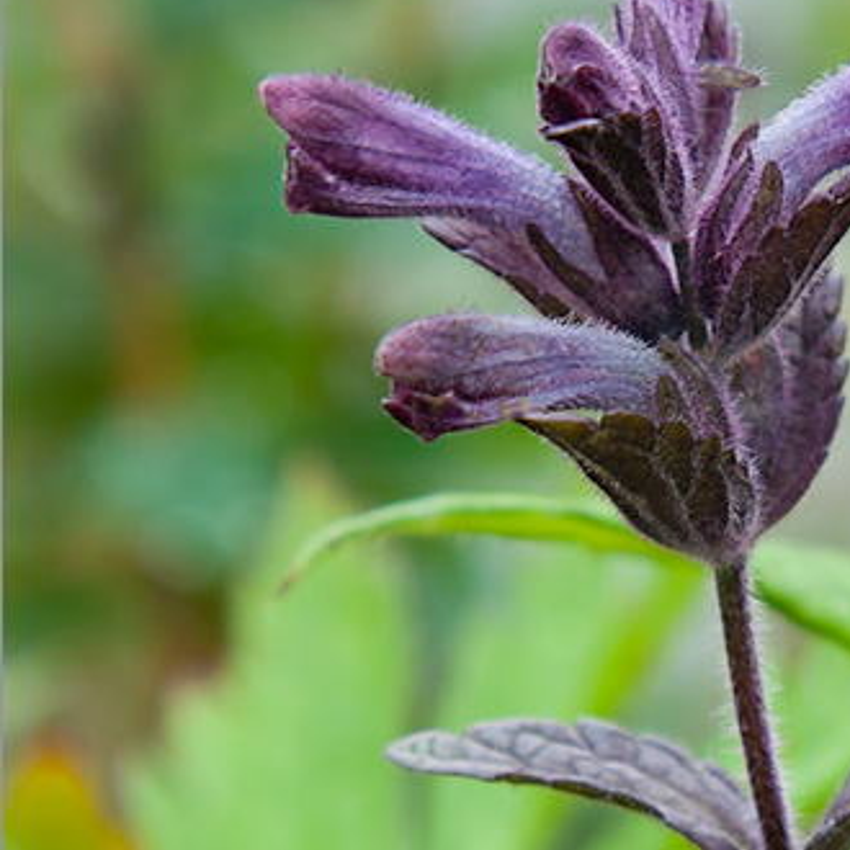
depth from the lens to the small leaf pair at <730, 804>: 172 millimetres
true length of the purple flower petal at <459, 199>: 22 millimetres
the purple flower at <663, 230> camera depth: 163 millimetres
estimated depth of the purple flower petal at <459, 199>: 166 millimetres
